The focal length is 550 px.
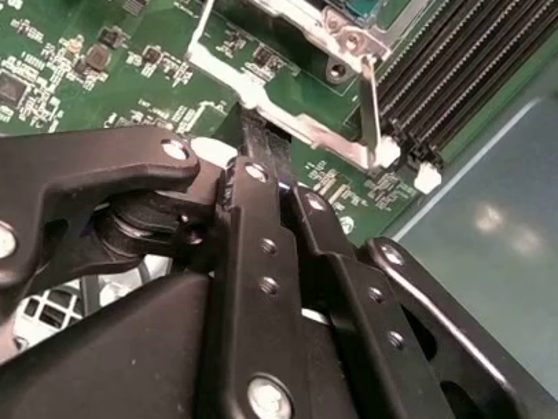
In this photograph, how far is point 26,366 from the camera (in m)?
0.059

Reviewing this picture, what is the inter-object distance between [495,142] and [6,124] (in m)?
0.191

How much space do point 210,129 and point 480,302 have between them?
0.371 feet

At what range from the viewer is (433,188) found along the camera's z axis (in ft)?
0.766

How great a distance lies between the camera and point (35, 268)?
0.069 metres

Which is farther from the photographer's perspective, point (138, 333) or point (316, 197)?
point (316, 197)

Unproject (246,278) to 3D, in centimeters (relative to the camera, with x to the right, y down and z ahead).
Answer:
(-0.5, 1.0, 8.4)

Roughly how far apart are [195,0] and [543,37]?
124mm

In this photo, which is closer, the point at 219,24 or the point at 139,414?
the point at 139,414

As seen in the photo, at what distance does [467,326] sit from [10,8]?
0.175 meters

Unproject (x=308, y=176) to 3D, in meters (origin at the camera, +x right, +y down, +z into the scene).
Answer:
(0.012, -0.014, 0.227)

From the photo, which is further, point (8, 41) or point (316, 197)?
point (8, 41)

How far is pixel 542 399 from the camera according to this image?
102mm

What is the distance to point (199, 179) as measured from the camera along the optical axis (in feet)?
0.397

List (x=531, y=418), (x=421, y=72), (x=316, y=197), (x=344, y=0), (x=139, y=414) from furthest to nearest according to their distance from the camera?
(x=421, y=72) > (x=344, y=0) > (x=316, y=197) > (x=531, y=418) > (x=139, y=414)

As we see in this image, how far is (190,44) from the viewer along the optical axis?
191 millimetres

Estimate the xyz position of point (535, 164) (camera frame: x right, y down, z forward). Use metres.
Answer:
(0.087, -0.016, 0.196)

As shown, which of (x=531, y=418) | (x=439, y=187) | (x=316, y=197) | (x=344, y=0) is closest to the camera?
(x=531, y=418)

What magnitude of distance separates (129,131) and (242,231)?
0.034m

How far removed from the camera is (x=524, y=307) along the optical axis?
174 mm

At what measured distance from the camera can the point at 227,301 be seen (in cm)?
7.8

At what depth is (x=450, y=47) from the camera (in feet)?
0.653
